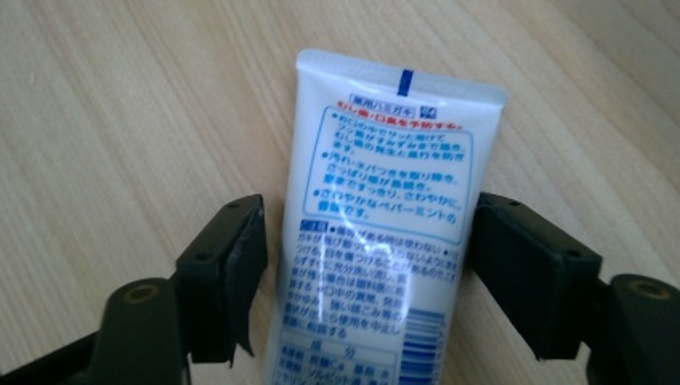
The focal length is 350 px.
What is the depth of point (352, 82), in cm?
9.9
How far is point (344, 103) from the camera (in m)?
0.097
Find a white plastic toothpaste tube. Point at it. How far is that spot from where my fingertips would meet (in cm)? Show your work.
Where the fingertips would meet: pixel (367, 212), depth ≈ 11.2 cm
White plastic toothpaste tube: pixel (398, 124), depth ≈ 9.6 cm
Ahead = object depth - fingertip depth = 9.6 - 11.2 = -1.6 cm
Right of the fingertips ≈ 0.8 cm
Down from the fingertips ≈ -2.5 cm
Straight-line distance = sqrt(ahead^2 + right^2 + down^2) = sqrt((-1.6)^2 + 0.8^2 + (-2.5)^2) = 3.1 cm
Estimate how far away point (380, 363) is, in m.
0.078
